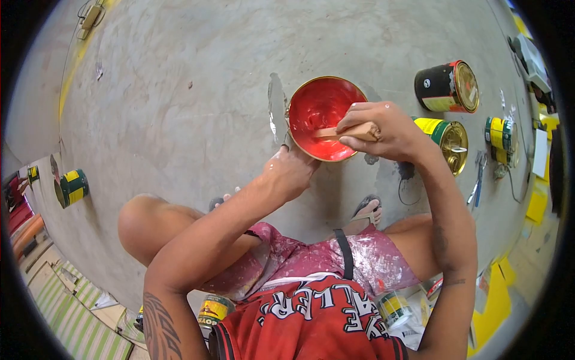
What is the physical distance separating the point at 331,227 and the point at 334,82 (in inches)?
18.29

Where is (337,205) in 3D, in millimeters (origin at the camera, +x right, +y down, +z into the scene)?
(173, 110, 582)

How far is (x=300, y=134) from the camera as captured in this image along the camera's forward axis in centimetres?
39.6

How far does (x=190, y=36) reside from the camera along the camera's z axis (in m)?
0.417

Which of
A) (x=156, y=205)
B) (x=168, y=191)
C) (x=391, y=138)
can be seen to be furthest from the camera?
(x=168, y=191)

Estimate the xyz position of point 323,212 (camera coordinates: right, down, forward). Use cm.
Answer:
(12.9, 13.3, 58.9)

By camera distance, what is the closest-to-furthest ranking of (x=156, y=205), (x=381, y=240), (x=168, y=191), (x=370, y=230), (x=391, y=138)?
(x=391, y=138) < (x=156, y=205) < (x=381, y=240) < (x=370, y=230) < (x=168, y=191)

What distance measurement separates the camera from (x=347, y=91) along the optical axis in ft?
1.215

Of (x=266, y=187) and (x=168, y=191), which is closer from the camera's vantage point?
(x=266, y=187)

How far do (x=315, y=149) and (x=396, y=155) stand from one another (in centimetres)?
19.9

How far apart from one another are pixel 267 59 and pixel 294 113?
0.219 meters

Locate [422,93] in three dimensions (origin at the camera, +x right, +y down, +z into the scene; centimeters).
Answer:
(46.6, -26.6, 44.7)

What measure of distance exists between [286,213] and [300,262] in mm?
196

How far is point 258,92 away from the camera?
0.484m

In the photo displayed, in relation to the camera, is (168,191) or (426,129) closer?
(426,129)

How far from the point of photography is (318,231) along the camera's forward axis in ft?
2.001

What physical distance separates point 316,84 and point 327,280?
40.9cm

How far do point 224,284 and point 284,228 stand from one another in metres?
0.309

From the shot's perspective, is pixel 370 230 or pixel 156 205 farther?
pixel 370 230

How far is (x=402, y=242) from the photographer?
1.106ft

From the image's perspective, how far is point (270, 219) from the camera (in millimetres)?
568

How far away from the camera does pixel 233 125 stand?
50.8cm

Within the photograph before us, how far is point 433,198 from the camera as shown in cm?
21.4
